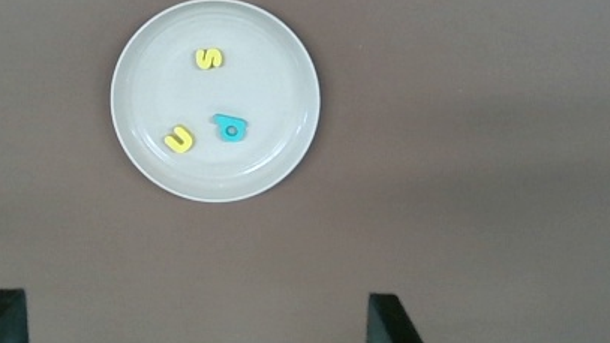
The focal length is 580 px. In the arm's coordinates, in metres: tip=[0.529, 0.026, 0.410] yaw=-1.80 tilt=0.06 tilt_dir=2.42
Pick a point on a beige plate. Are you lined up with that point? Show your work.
Beige plate: at (275, 56)
Going straight down, the gripper lands at: (237, 85)
Gap right in the image ≈ 0.036 m
Gap up in the image ≈ 0.028 m
Image right, in the arm's axes = (cos(yaw), sin(yaw)) = (cos(-1.80), sin(-1.80)) = (-0.227, -0.974)
Image up, in the arm's axes = (-sin(yaw), cos(yaw)) = (0.974, -0.227)
Move = gap right × image right + gap up × image up = 0.036 × (-0.227, -0.974) + 0.028 × (0.974, -0.227) = (0.019, -0.041) m
New position = tip + move = (0.529, 0.026) + (0.019, -0.041) = (0.548, -0.015) m
Length of the move = √(0.019² + (-0.041)²) = 0.045 m
Lined up (within 0.02 m)? 0.045 ≥ 0.02, so no
